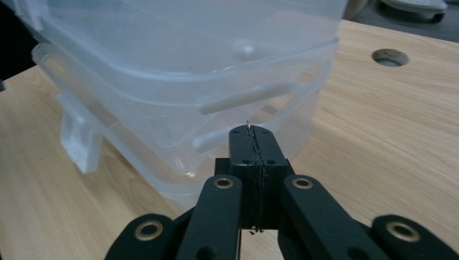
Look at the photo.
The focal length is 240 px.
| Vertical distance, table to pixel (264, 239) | 0.000 m. |
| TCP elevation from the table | 0.136 m. |
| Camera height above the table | 0.225 m. |
